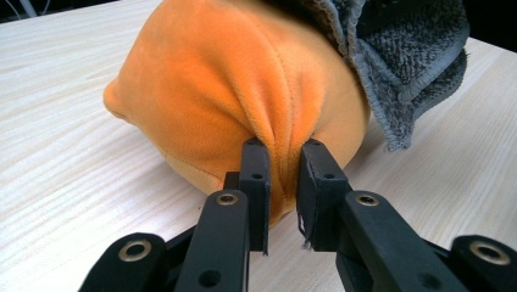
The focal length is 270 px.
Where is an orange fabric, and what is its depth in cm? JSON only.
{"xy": [234, 76], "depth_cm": 8.7}
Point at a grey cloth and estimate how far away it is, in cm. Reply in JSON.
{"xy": [407, 57], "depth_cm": 11.9}
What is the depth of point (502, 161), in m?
0.202
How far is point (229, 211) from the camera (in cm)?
6.5
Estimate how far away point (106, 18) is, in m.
0.329
